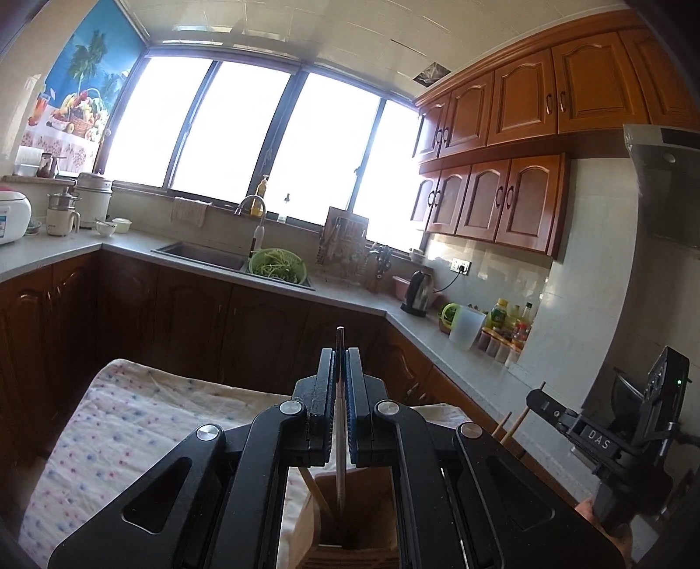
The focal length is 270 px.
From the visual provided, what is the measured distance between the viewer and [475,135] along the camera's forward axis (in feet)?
3.480

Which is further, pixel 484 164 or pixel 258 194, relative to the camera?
pixel 258 194

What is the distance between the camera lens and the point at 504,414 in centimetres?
52.7

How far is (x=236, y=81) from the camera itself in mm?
1466

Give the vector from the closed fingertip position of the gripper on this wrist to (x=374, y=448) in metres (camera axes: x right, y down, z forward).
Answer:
(0.011, 0.010, -0.066)

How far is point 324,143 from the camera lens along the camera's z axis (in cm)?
173.9

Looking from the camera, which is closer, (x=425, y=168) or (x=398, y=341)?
(x=398, y=341)

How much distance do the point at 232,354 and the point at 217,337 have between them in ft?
0.355

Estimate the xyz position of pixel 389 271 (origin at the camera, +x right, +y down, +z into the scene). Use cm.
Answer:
(34.1, -10.1, 172.2)

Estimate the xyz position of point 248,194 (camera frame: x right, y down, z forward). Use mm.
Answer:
(-596, -624, 1682)

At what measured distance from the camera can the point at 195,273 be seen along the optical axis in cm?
104.3

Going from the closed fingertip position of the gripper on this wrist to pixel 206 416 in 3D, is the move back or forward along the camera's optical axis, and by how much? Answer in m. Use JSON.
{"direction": "forward", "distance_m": 0.243}

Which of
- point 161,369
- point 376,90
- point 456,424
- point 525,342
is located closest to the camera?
point 456,424

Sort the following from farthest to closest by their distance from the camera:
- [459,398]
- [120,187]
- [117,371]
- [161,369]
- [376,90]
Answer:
[376,90], [120,187], [161,369], [459,398], [117,371]

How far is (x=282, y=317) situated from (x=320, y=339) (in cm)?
20.8

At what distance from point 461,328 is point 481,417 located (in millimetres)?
473

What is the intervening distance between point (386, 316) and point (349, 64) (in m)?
1.745

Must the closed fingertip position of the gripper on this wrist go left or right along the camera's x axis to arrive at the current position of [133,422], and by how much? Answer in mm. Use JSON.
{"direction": "left", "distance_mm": 307}

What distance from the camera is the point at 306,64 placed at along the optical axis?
1.495 metres

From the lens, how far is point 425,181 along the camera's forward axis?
1.701 meters

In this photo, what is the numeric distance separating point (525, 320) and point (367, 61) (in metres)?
1.831

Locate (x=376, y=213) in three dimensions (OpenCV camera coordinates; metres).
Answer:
(0.294, -0.543, 1.938)

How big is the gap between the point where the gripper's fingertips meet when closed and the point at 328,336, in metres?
1.143

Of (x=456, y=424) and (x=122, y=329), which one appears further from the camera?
(x=122, y=329)

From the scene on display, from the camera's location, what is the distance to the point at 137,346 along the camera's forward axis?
1045 mm

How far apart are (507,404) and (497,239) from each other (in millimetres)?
715

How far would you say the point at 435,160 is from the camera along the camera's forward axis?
56.17 inches
